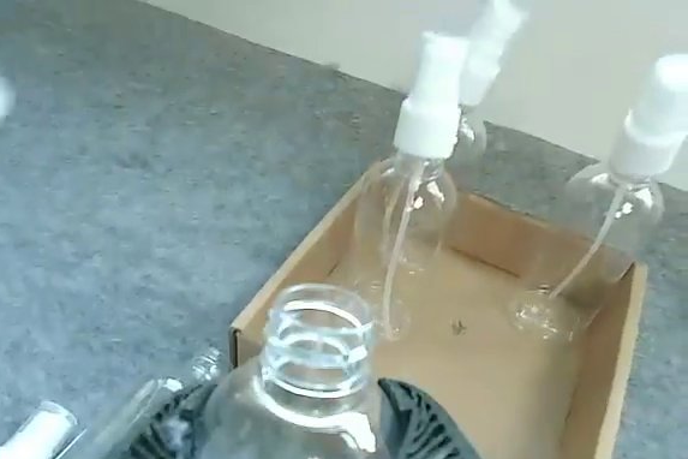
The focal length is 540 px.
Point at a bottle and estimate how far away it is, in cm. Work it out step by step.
Location: (604, 219)
Opposite edges: (577, 174), (657, 225)
Size in pixels = √((657 - 577)² + (225 - 174)²) = 95 px
Physical size ≈ 3.9 cm
Distance from the camera = focal length × physical size / size in pixels = 540 × 3.9 / 95 = 22.2 cm
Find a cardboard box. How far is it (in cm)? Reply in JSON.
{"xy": [537, 403], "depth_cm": 26.2}
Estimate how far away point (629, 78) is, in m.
0.371
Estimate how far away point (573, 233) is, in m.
0.263
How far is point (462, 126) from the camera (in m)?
0.243
